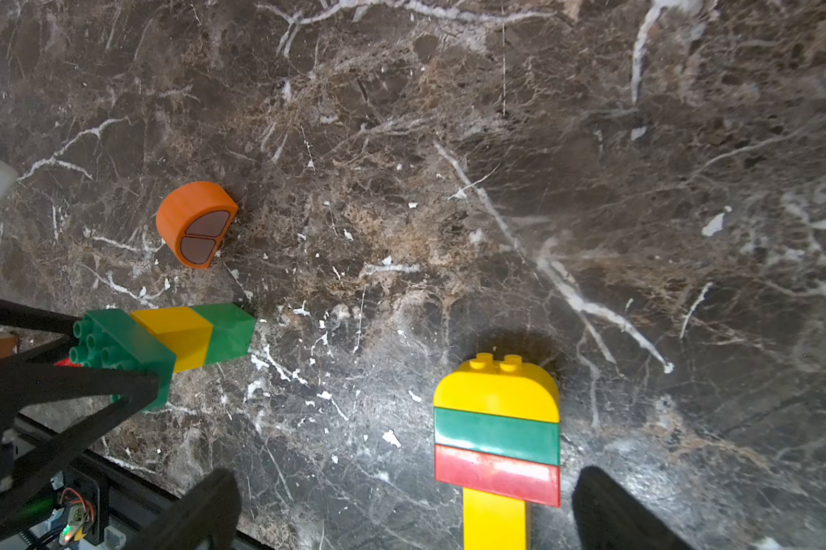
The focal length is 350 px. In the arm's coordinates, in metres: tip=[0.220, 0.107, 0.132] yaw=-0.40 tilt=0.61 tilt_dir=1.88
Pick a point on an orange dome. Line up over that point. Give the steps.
Orange dome: pixel (196, 222)
Spot straight below the gripper: (485, 391)
Error right in the image: about -0.225 m
Error up in the image: about 0.095 m
Image right, in the arm's axes = (cos(yaw), sin(yaw)) = (cos(-0.40), sin(-0.40)) = (0.921, -0.389)
Image up, in the arm's axes = (-sin(yaw), cos(yaw)) = (0.389, 0.921)
Move = error right * image right + error up * image up = -0.225 * (0.921, -0.389) + 0.095 * (0.389, 0.921) = (-0.170, 0.175) m
New position = tip + move = (0.220, 0.107) + (-0.170, 0.175) = (0.050, 0.282) m
Distance to move = sqrt((-0.170)^2 + 0.175^2) = 0.244 m
Lined up to begin with (within 0.02 m)? 0.244 >= 0.02, so no
